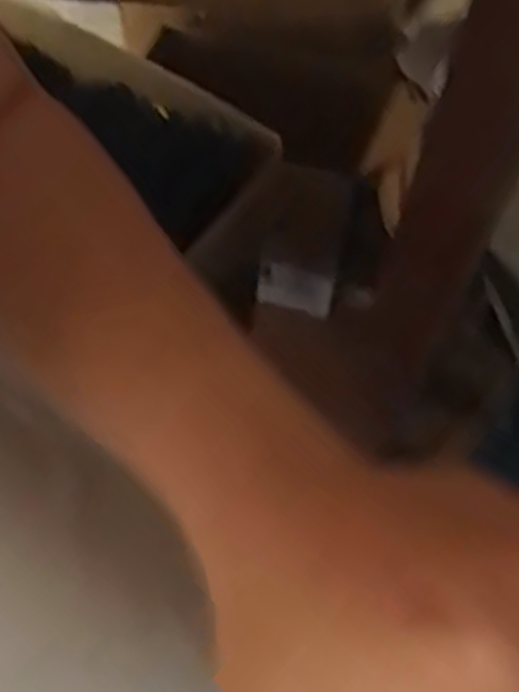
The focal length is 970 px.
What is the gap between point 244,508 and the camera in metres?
0.206

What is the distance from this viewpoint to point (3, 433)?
367 mm

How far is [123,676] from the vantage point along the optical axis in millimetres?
310

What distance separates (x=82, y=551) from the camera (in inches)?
12.95

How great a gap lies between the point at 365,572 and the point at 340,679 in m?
0.018

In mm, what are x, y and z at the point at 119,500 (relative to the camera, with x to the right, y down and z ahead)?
(-48, 53, 333)

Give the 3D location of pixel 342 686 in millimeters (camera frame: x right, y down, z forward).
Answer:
(14, 58, 167)

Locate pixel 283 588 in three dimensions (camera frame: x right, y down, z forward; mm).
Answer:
(4, 45, 184)

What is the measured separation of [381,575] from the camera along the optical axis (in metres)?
0.172

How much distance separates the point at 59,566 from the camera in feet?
1.083

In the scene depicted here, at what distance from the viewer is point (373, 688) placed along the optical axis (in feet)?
0.534

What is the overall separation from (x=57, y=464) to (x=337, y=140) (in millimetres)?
833

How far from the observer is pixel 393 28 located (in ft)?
3.480

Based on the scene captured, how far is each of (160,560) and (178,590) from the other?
12mm

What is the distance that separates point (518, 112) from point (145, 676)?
11.43 inches

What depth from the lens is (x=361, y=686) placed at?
164 mm

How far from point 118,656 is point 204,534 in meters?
0.120
